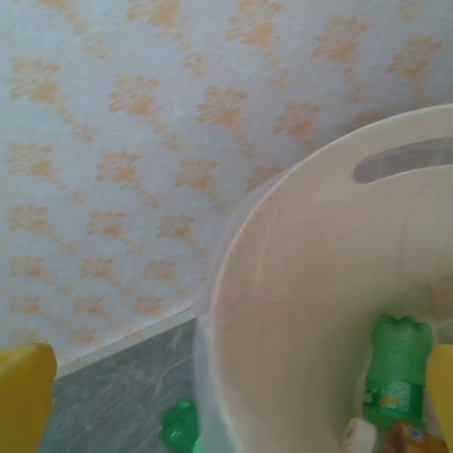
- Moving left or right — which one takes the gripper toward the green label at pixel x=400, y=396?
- right
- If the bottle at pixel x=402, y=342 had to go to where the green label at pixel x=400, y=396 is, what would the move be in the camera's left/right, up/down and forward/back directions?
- 0.012 meters left, 0.046 meters down and 0.023 meters back
